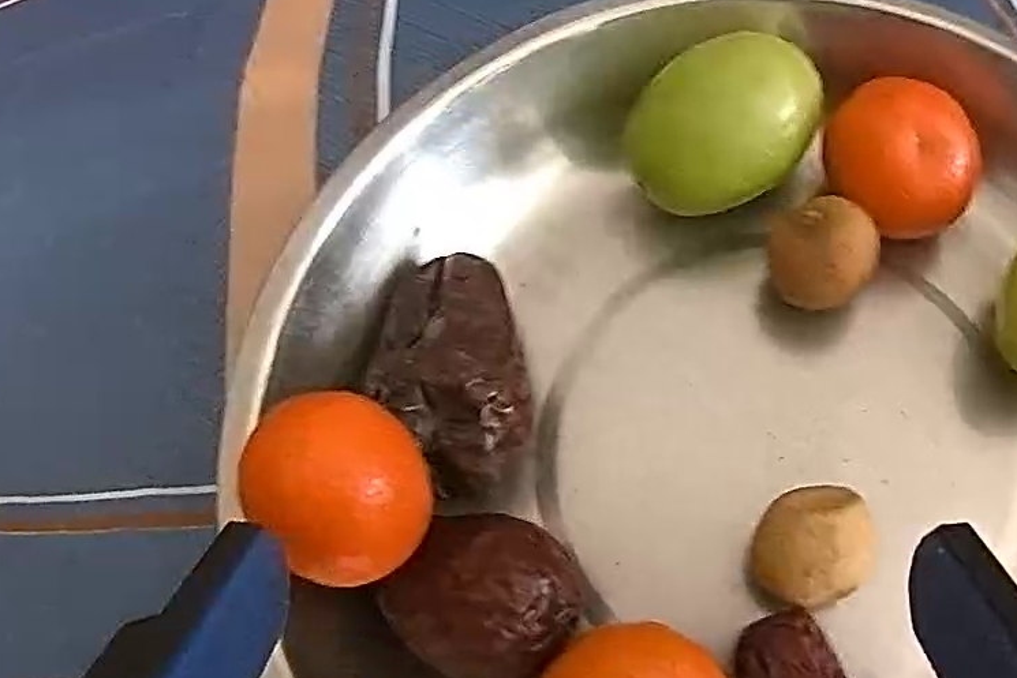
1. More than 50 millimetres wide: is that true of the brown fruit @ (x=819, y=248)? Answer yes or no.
No
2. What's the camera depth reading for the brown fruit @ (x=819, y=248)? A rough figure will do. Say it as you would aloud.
One hundred eighty-one millimetres
